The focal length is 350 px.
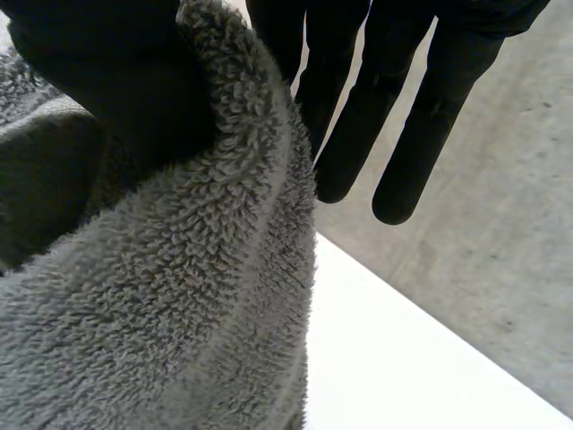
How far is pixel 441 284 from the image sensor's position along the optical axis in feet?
2.264

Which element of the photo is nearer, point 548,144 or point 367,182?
point 548,144

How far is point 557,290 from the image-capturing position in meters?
0.565

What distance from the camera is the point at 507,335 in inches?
24.35

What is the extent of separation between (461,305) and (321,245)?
29.9cm

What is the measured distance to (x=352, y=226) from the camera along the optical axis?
818 millimetres

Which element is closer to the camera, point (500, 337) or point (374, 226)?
point (500, 337)

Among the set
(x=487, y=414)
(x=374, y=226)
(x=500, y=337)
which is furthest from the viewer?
(x=374, y=226)

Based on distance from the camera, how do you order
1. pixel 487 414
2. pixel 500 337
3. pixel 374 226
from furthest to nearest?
pixel 374 226 → pixel 500 337 → pixel 487 414

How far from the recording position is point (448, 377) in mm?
540

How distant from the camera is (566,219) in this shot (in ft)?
1.811

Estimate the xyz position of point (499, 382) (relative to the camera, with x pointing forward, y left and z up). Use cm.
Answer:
(57.5, -35.5, -28.1)

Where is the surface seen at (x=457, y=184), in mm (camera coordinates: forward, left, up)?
(657, -325, 51)

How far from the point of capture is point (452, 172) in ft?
2.168

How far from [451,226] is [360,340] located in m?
0.292

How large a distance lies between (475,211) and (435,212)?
0.072 metres

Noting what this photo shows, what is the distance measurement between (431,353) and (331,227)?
0.362 m

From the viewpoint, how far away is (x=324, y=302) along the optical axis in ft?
1.997

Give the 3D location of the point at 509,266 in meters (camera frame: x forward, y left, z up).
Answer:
(0.609, -0.394, -0.095)

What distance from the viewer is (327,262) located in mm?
732

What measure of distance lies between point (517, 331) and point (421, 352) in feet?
0.610

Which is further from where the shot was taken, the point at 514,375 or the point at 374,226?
the point at 374,226
